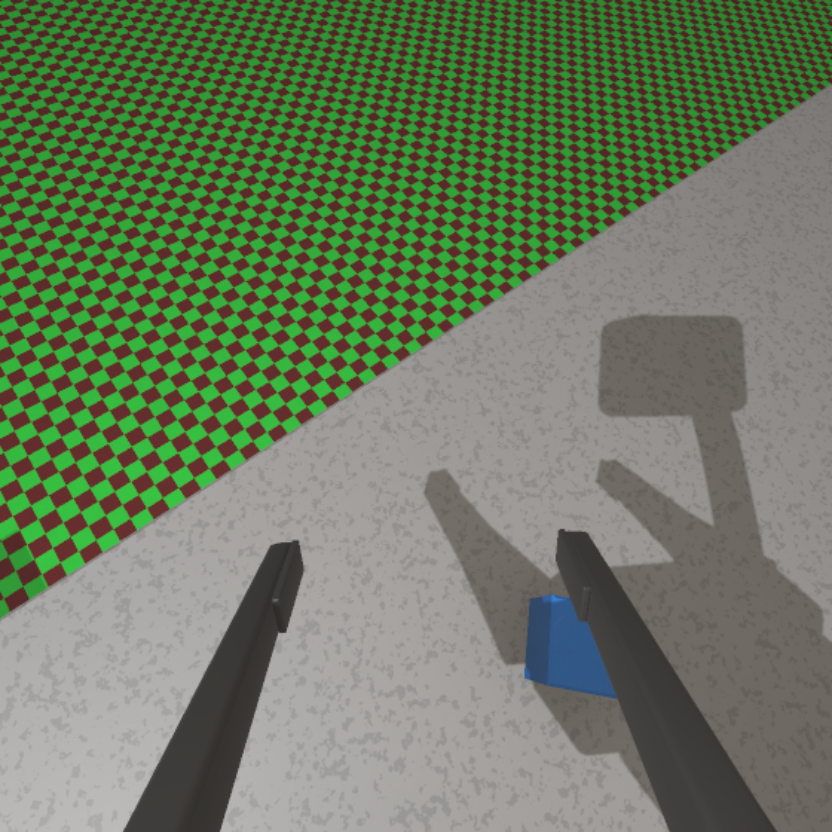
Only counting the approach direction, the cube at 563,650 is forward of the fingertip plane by 2.6 cm.
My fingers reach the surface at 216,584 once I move 8.8 cm to the left, 6.8 cm down and 5.8 cm forward.
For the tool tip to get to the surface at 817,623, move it 17.9 cm to the right, 9.4 cm down and 6.0 cm forward.
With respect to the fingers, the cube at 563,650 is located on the right.
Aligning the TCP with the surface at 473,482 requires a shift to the right.
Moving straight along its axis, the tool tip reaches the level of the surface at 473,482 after 9.9 cm.
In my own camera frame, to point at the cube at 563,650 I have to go down.
